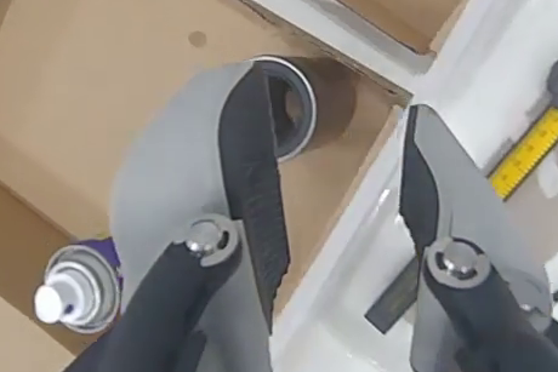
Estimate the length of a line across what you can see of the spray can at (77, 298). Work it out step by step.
Real span ~ 4.2 cm
Endpoints: (77, 242), (77, 332)
Span in the image = 332 - 242 = 90 px
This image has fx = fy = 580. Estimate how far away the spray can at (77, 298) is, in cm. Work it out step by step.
Depth = focal length * real span / span in the image = 580 * 4.2 / 90 = 27.1 cm
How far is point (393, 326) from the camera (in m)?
0.33
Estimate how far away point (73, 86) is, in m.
0.38
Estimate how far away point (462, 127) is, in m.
0.31
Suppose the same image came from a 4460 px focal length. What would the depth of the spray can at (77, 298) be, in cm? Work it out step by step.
Depth = focal length * real span / span in the image = 4460 * 4.2 / 90 = 208.1 cm
